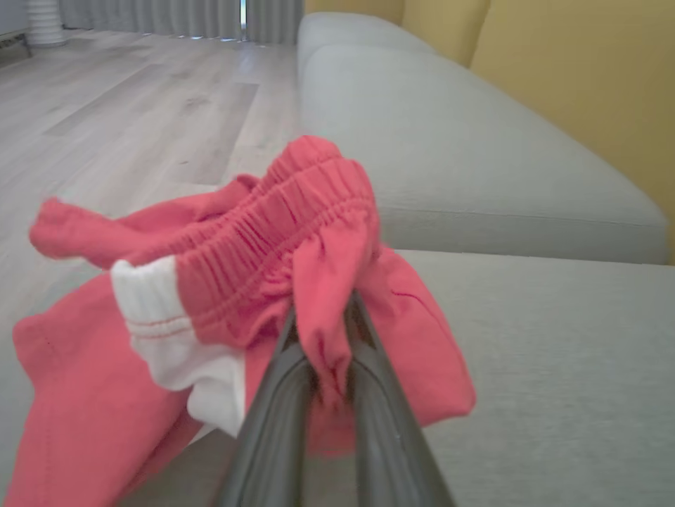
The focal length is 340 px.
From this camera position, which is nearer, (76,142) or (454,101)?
(454,101)

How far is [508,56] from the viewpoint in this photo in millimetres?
1073

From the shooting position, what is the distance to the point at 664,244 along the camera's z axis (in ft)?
1.748

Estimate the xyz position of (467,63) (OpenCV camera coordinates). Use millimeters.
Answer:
(499, -734, 1355)

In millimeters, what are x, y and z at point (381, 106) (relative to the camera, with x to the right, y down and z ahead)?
(84, -282, 674)

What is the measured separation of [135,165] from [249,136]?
45.7 centimetres

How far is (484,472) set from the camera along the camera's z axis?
16.4 centimetres

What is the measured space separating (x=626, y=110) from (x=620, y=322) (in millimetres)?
615

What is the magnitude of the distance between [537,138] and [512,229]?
10.25 inches

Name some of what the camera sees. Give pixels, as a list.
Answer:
- red garment [271, 232]

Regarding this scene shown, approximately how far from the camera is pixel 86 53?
2.240 meters

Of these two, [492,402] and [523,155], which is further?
[523,155]

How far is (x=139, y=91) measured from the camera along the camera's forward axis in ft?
5.602

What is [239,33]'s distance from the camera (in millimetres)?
2997

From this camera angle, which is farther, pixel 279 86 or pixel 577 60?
pixel 279 86

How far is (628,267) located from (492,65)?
1.064 meters

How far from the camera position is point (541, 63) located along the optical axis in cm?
92.5

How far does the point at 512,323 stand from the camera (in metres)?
0.250
